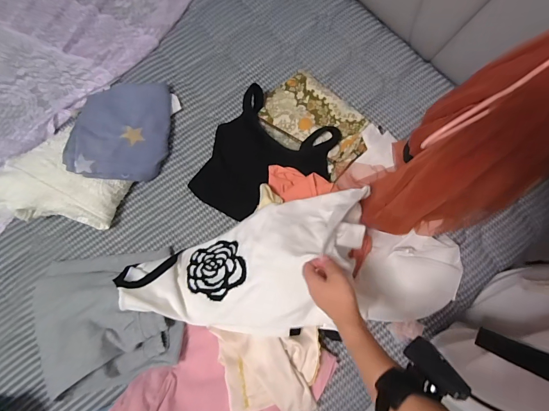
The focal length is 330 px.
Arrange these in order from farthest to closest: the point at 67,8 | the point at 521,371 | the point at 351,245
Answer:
the point at 67,8, the point at 351,245, the point at 521,371

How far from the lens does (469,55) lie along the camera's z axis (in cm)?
77.2

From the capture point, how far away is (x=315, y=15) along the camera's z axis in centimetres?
86.8

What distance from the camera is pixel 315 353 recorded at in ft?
2.081

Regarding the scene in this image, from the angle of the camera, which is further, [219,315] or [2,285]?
[2,285]

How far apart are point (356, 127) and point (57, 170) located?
65.3 centimetres

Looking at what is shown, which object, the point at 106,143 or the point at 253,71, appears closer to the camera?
the point at 106,143

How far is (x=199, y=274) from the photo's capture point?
676 millimetres

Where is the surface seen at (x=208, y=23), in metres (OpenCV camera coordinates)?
(-0.178, -0.486, 0.872)

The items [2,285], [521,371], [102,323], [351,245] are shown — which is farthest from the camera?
[2,285]

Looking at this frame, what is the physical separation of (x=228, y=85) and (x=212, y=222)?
0.356 metres

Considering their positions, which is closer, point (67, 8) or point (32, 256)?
point (32, 256)

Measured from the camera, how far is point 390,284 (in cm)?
67.8

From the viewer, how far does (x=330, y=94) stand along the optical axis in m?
0.783

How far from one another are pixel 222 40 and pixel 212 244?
1.757ft

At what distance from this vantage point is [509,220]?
721mm

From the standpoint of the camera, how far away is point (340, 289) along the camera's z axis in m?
0.473

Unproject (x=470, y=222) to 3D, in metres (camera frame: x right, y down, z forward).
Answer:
(0.413, 0.037, 0.688)

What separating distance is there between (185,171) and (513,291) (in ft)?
2.391

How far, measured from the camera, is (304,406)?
62.0 cm

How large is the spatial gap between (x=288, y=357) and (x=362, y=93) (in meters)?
0.638

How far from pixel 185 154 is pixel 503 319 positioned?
764mm

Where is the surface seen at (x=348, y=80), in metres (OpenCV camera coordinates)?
(0.188, -0.317, 0.827)
